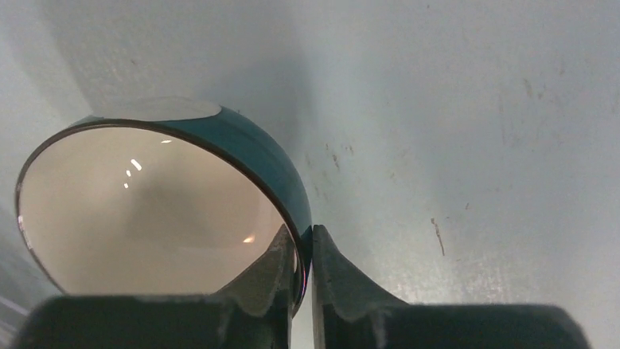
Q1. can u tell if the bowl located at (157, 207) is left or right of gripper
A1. left

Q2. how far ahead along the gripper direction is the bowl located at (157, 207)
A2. approximately 0.7 inches

